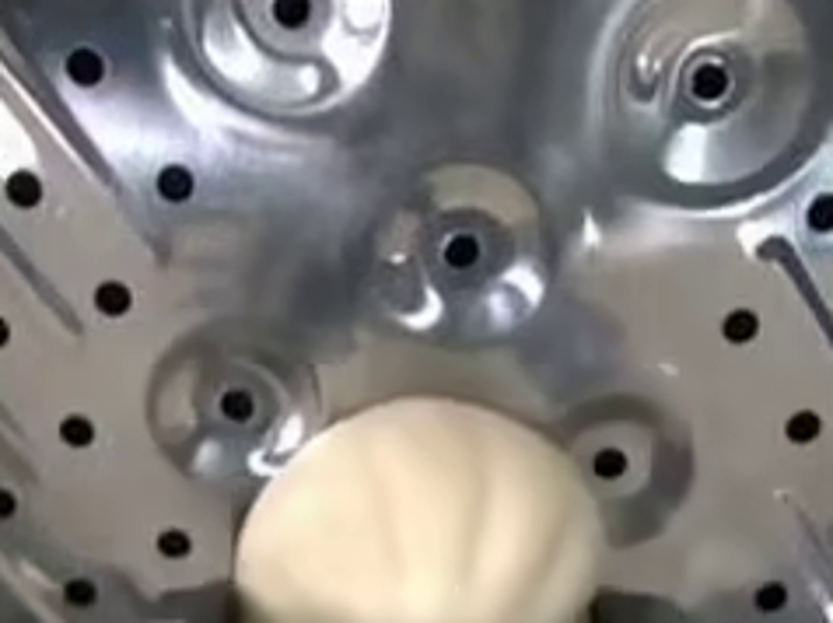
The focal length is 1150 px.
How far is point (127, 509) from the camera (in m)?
0.226
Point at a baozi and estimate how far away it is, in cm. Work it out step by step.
Pixel: (425, 554)
Opposite edges: (237, 554), (605, 560)
Span in pixels = √((605 − 237)² + (560 − 554)²) = 368 px
Actual span ≈ 7.4 cm
Depth = focal length × actual span ÷ span in pixels = 1150 × 7.4 ÷ 368 = 23.1 cm
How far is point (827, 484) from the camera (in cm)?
22.0
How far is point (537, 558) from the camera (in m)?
0.225
